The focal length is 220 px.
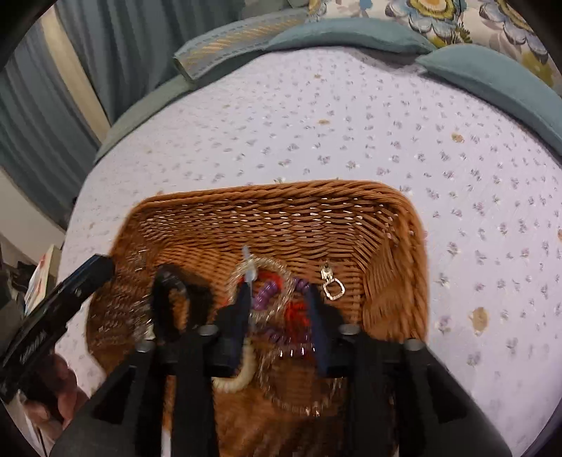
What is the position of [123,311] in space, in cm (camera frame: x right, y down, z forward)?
(-17.9, 8.9, 18.7)

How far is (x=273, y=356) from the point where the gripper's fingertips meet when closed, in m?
0.048

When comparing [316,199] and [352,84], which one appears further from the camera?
[352,84]

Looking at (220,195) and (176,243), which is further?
(176,243)

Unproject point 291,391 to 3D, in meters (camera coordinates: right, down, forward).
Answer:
(0.008, 0.111, 0.122)

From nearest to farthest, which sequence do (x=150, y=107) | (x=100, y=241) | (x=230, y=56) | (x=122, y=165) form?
(x=100, y=241) → (x=122, y=165) → (x=230, y=56) → (x=150, y=107)

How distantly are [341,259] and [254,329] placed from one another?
0.282 ft

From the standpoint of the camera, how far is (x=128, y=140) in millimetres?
597

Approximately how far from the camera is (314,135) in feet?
0.939

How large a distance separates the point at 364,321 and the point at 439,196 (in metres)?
0.165

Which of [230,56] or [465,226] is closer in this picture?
[465,226]

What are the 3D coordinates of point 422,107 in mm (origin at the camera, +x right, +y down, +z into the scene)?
(244, -216, 262)

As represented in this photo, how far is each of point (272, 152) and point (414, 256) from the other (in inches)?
9.25

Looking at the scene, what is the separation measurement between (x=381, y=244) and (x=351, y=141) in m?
0.193

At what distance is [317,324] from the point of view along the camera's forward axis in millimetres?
90

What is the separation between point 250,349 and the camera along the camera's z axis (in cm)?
13.5

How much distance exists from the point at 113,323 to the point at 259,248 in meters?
0.191

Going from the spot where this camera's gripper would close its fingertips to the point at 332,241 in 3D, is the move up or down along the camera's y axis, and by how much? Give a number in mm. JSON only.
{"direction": "up", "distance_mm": 31}

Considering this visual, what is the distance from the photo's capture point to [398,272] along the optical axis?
107 mm

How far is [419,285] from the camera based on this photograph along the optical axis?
90 millimetres

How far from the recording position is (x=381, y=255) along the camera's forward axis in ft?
0.441

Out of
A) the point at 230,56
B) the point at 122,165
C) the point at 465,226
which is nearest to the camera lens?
the point at 465,226

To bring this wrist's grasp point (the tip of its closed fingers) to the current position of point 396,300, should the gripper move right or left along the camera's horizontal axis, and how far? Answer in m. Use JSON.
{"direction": "right", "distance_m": 0.062}

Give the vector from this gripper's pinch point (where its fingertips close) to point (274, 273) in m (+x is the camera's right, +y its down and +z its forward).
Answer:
(-0.005, -0.007, 0.029)

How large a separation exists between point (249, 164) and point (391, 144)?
199 millimetres

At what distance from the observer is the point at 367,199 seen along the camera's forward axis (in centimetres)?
13.0

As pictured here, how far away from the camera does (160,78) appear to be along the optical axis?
1364 millimetres
